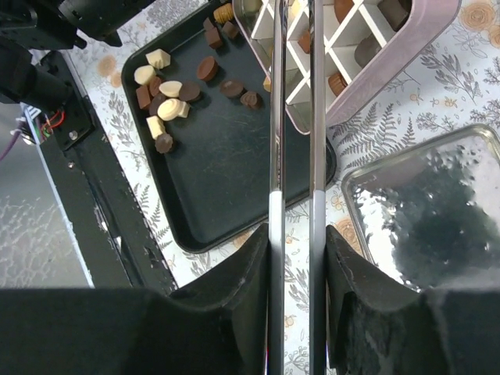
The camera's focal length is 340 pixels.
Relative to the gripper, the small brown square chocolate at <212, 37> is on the left.
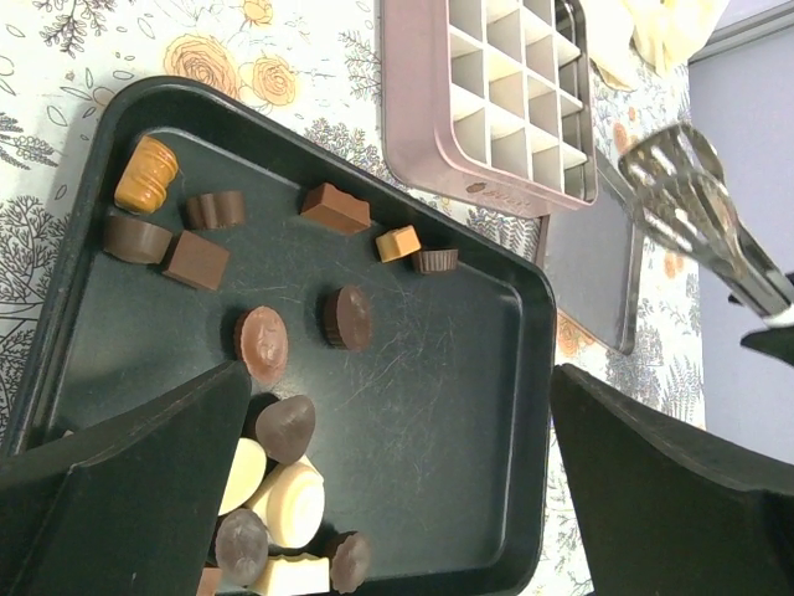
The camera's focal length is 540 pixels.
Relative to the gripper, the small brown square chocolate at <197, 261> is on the left.
